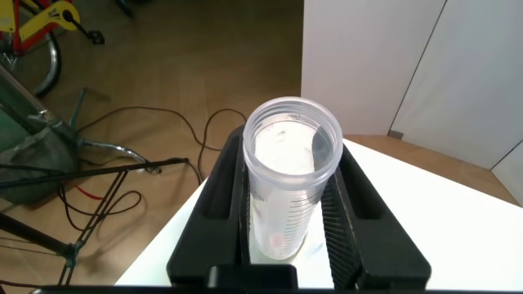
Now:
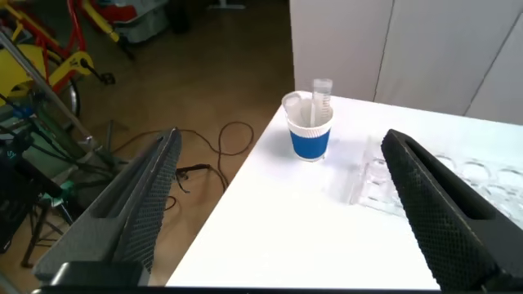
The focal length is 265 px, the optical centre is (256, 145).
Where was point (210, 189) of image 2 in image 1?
[184, 188]
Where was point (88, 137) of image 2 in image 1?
[42, 111]
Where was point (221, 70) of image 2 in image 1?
[224, 43]
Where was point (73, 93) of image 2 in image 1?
[53, 50]
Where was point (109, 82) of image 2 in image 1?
[97, 42]
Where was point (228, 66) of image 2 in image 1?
[233, 39]
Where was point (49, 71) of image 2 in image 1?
[20, 21]
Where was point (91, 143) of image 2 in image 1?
[46, 118]
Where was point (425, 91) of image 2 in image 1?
[470, 107]
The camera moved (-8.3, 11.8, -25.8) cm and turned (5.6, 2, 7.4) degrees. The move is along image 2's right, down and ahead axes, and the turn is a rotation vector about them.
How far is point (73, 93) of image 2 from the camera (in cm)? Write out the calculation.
Match in image 1: (53, 50)
Lens distortion: small
Corrected for the turn = (53, 50) rotated by (-5.6, -2, -7.4) degrees = (34, 103)
Shift in x = 34 - 73 = -39 px
Pixels from centre = 34 - 256 = -222 px
Depth = (focal length × move right - pixels from centre × move ahead) / shift = (265 × (-8.3) - (-222) × (-25.8)) / (-39) = (-2199.5 - 5727.6) / (-39) = -7927.1 / (-39) = 203.3 cm
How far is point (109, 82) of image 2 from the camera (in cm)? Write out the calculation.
Match in image 1: (97, 42)
Lens distortion: small
Corrected for the turn = (97, 42) rotated by (-5.6, -2, -7.4) degrees = (79, 90)
Shift in x = 79 - 109 = -30 px
Pixels from centre = 79 - 256 = -177 px
Depth = (focal length × move right - pixels from centre × move ahead) / shift = (265 × (-8.3) - (-177) × (-25.8)) / (-30) = (-2199.5 - 4566.6) / (-30) = -6766.1 / (-30) = 225.5 cm
